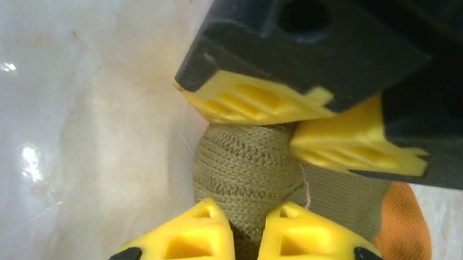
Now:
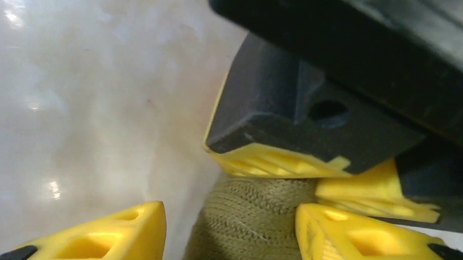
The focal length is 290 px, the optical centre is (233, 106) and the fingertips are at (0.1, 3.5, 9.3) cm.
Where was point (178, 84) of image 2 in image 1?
[119, 20]
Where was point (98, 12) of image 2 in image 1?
out of view
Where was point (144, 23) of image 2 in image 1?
out of view
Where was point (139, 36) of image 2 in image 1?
out of view
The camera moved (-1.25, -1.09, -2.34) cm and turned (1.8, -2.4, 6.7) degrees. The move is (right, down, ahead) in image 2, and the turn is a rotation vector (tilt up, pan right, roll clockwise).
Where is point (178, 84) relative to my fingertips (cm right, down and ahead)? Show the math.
Match in image 1: (119, 20)
Lens distortion: small
Corrected for the turn = (119, 20) rotated by (-1.8, 2.4, -6.7) degrees = (125, 44)
Shift in x = 125 - 178 = -53 px
Pixels from centre = 125 - 233 = -108 px
Depth = (focal length * move right - pixels from centre * move ahead) / shift = (290 * (-1.25) - (-108) * (-2.34)) / (-53) = (-362.5 - 252.72) / (-53) = -615.22 / (-53) = 11.6 cm
Right of the camera = (x - centre x) * depth / focal length = (178 - 233) * 11.6 / 290 = -2.2 cm
Down from the camera = (y - centre y) * depth / focal length = (84 - 106) * 11.6 / 290 = -0.9 cm
Offset = (right, down, depth) - fingertips = (-2.2, -0.9, 11.6) - (0.1, 3.5, 9.3) = (-2.3, -4.4, 2.3) cm
Would the fingertips close on that exact spot? no
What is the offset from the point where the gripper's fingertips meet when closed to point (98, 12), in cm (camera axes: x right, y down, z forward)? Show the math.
Match in image 1: out of view, so can't triangulate
Estimated depth ≈ 10.0 cm
Right of the camera = (x - centre x) * depth / focal length = (98 - 233) * 10.0 / 290 = -4.7 cm
Down from the camera = (y - centre y) * depth / focal length = (12 - 106) * 10.0 / 290 = -3.2 cm
Offset = (right, down, depth) - fingertips = (-4.7, -3.2, 10.0) - (0.1, 3.5, 9.3) = (-4.8, -6.7, 0.7) cm
Would the fingertips close on that exact spot? no
